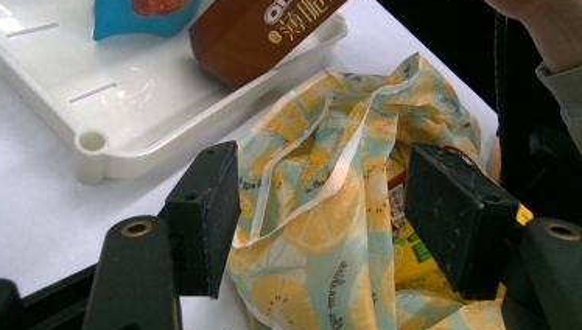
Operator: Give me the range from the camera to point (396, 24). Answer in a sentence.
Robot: The range from the camera to point (396, 24) is 56.0 centimetres.
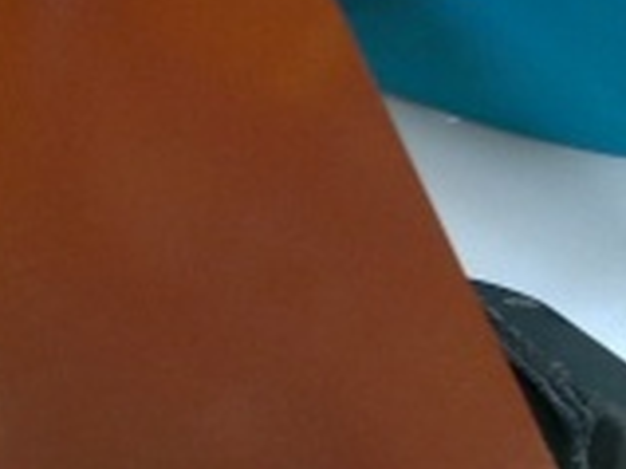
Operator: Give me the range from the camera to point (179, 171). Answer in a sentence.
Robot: The range from the camera to point (179, 171) is 8.5 centimetres.
